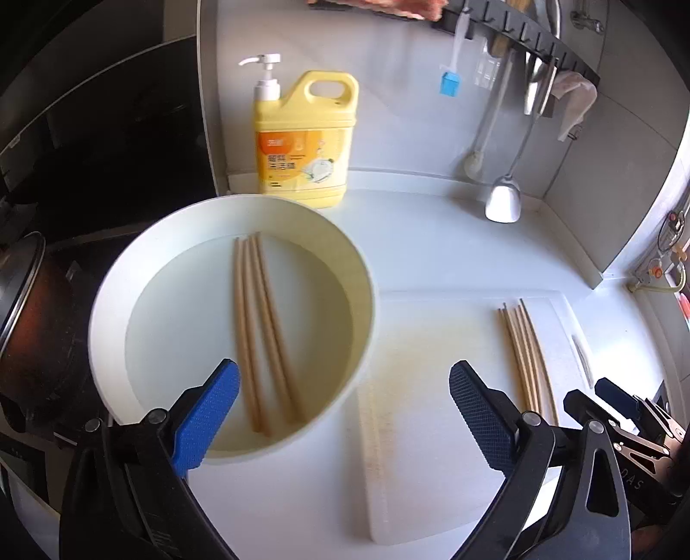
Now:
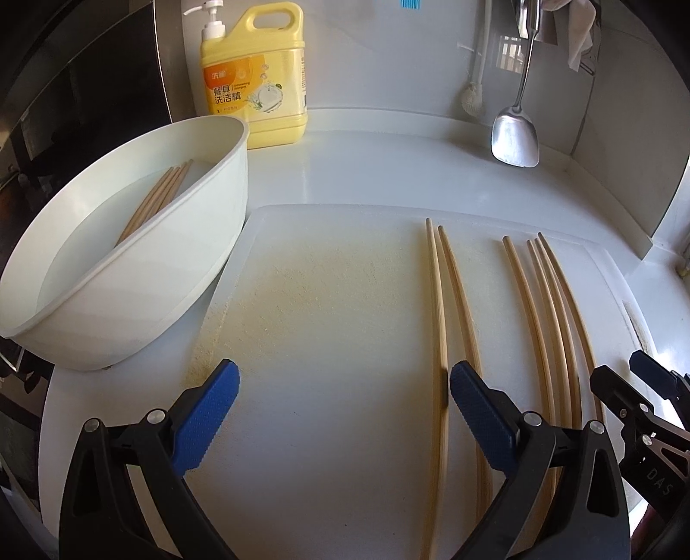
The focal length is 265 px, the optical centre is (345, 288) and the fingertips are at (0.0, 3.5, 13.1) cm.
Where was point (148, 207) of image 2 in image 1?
[252, 292]
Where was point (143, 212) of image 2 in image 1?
[247, 294]
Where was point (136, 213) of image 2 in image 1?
[238, 292]
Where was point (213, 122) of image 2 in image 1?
[291, 207]
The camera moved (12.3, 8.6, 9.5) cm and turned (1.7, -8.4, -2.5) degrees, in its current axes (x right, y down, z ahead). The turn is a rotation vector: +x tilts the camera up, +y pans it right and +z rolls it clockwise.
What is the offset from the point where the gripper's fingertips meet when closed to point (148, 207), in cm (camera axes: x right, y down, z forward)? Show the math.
In image 1: (252, 292)
Lens distortion: too large to triangulate
Depth by eye ~ 18.9 cm
Right of the camera ~ -18.5 cm
Down from the camera ~ -7.6 cm
From the fingertips = (right, down, depth) - fingertips = (-18.5, -7.6, 18.9) - (0.0, 3.5, 13.1) = (-18.5, -11.1, 5.8) cm
Between the fingers? no
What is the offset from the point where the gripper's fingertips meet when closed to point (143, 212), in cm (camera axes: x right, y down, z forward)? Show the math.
In image 1: (247, 294)
Lens distortion: too large to triangulate
Depth by eye ~ 18.4 cm
Right of the camera ~ -18.6 cm
Down from the camera ~ -7.0 cm
From the fingertips = (right, down, depth) - fingertips = (-18.6, -7.0, 18.4) - (0.0, 3.5, 13.1) = (-18.6, -10.5, 5.3) cm
Between the fingers? no
